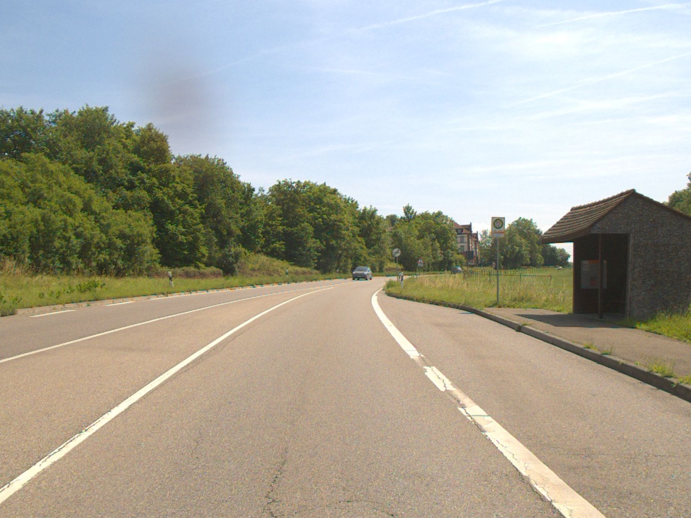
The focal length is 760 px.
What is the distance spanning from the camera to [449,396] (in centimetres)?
922

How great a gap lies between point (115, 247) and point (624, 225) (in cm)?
3387

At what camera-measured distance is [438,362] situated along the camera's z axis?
12440 mm

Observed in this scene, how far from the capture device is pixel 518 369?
38.0ft

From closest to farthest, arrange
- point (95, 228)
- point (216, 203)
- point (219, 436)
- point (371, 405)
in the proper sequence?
point (219, 436) → point (371, 405) → point (95, 228) → point (216, 203)

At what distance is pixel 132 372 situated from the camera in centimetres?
1088

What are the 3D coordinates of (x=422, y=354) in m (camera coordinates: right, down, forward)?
(1.37, 1.62, 13.57)

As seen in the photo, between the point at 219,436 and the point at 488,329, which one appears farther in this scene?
the point at 488,329

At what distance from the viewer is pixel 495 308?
83.6ft

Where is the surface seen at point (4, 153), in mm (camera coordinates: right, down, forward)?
(-22700, -6711, 49663)

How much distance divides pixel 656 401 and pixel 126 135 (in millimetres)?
60283

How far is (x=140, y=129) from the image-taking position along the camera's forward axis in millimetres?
66561

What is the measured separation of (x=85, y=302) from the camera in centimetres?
2757

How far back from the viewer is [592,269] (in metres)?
23.4

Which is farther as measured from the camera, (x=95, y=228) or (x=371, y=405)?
(x=95, y=228)

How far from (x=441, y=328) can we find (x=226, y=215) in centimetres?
5024

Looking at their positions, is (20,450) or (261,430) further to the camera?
(261,430)

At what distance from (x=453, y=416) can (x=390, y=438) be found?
1.20 m

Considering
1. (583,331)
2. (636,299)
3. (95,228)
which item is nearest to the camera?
(583,331)

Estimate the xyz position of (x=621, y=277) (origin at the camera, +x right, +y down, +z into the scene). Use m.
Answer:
(8.14, 0.52, 22.70)

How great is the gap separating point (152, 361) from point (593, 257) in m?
14.9

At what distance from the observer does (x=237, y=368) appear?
11.4m

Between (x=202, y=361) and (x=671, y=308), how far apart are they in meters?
12.1
